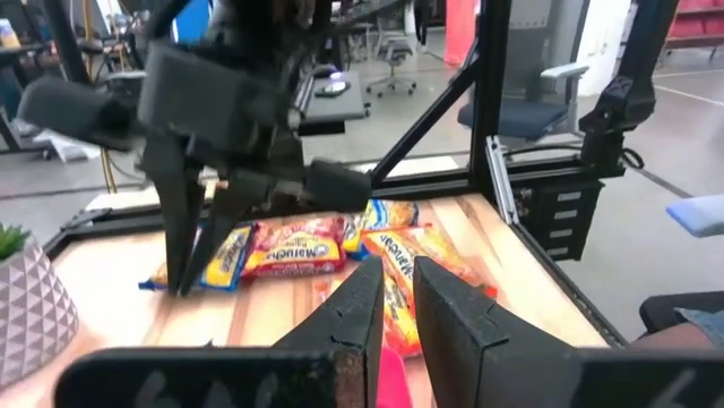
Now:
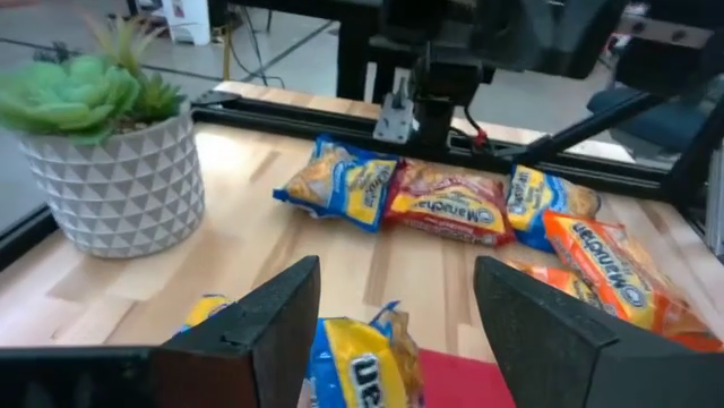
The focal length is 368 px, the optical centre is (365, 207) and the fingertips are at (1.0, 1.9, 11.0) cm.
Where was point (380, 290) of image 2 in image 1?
[238, 337]
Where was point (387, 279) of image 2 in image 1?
[245, 326]
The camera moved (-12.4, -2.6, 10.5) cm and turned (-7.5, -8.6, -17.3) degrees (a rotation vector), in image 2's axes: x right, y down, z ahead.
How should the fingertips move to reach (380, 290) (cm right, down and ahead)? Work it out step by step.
Match in image 1: (238, 337)
Lens distortion: small
Without the rotation = (238, 337) rotated by (7.5, 8.6, 17.3) degrees = (276, 249)
Parallax in x = 276 − 380 = -104 px
Pixels from centre = 276 − 365 = -89 px
Depth = (focal length × move right − pixels from centre × move ahead) / parallax = (368 × (-12.4) − (-89) × 10.5) / (-104) = (-4563.2 − (-934.5)) / (-104) = -3628.7 / (-104) = 34.9 cm
Right of the camera = (x − centre x) × depth / focal length = (380 − 365) × 34.9 / 368 = 1.4 cm
Down from the camera = (y − centre y) × depth / focal length = (290 − 207) × 34.9 / 368 = 7.9 cm
Offset = (right, down, depth) − fingertips = (1.4, 7.9, 34.9) − (1.0, 1.9, 11.0) = (0.4, 6.0, 23.9) cm
Between the fingers? no
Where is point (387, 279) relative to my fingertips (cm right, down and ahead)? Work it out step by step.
Match in image 1: (245, 326)
Lens distortion: small
Without the rotation = (245, 326) rotated by (7.5, 8.6, 17.3) degrees = (285, 242)
Parallax in x = 285 − 387 = -102 px
Pixels from centre = 285 − 365 = -80 px
Depth = (focal length × move right − pixels from centre × move ahead) / parallax = (368 × (-12.4) − (-80) × 10.5) / (-102) = (-4563.2 − (-840)) / (-102) = -3723.2 / (-102) = 36.5 cm
Right of the camera = (x − centre x) × depth / focal length = (387 − 365) × 36.5 / 368 = 2.2 cm
Down from the camera = (y − centre y) × depth / focal length = (279 − 207) × 36.5 / 368 = 7.1 cm
Offset = (right, down, depth) − fingertips = (2.2, 7.1, 36.5) − (1.0, 1.9, 11.0) = (1.2, 5.2, 25.5) cm
Between the fingers? no
